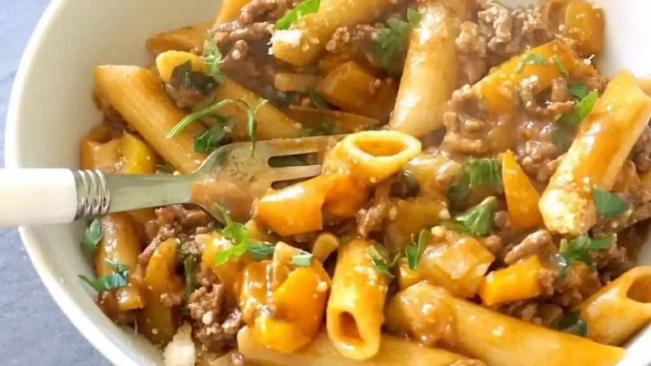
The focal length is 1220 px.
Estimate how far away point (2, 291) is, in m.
0.305
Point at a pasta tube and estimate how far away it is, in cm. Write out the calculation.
Location: (356, 303)
Edges: (355, 359), (357, 240)
Apparent size = sqrt((357 - 355)^2 + (359 - 240)^2) = 119 px
Real size ≈ 2.3 cm
Depth = focal length * real size / apparent size = 1220 * 2.3 / 119 = 23.6 cm
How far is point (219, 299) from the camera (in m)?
0.249
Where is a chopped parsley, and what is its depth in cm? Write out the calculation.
Location: (213, 110)
Edges: (169, 131), (266, 102)
Apparent size = sqrt((266 - 169)^2 + (131 - 102)^2) = 101 px
Real size ≈ 2.2 cm
Depth = focal length * real size / apparent size = 1220 * 2.2 / 101 = 26.6 cm
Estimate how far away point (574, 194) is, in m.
0.243
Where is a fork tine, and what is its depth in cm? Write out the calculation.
Location: (299, 145)
Edges: (260, 149), (345, 135)
Apparent size = sqrt((345 - 260)^2 + (149 - 135)^2) = 86 px
Real size ≈ 1.9 cm
Depth = focal length * real size / apparent size = 1220 * 1.9 / 86 = 27.0 cm
